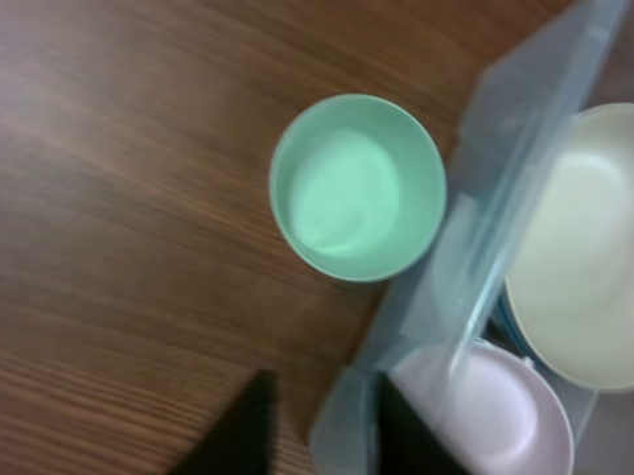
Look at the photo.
nearer of the spot at 427,275 and the spot at 173,235: The spot at 173,235
camera-nearest of the spot at 534,260 and the spot at 57,180: The spot at 57,180
3D distance between the spot at 57,180 and the spot at 281,257: 15.2 cm
